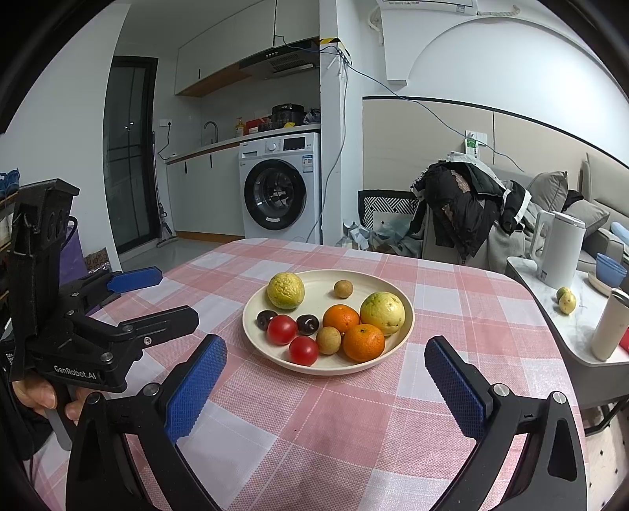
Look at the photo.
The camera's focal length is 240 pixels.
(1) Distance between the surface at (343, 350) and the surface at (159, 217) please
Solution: 273.1 centimetres
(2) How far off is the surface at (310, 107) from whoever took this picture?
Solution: 173.8 centimetres
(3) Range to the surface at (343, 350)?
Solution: 24.6 centimetres
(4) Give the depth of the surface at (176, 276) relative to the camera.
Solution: 43.0 centimetres
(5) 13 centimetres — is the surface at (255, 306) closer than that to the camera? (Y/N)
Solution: N
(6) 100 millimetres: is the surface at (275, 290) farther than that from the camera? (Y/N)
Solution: Y
